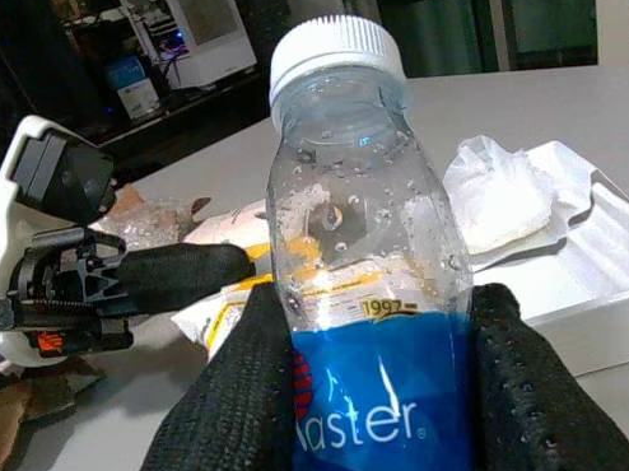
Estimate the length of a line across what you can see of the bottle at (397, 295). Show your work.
Real span ≈ 2.9 cm
Endpoints: (283, 301), (461, 292)
Span in pixels = √((461 - 283)² + (301 - 292)²) = 178 px
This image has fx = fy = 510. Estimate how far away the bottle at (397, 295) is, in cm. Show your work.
Depth = focal length × real span / span in pixels = 510 × 2.9 / 178 = 8.3 cm
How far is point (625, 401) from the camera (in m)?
0.170
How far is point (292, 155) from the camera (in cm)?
9.2
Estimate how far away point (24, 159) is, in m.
0.239
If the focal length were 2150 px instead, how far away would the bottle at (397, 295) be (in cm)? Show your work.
Depth = focal length × real span / span in pixels = 2150 × 2.9 / 178 = 35.0 cm
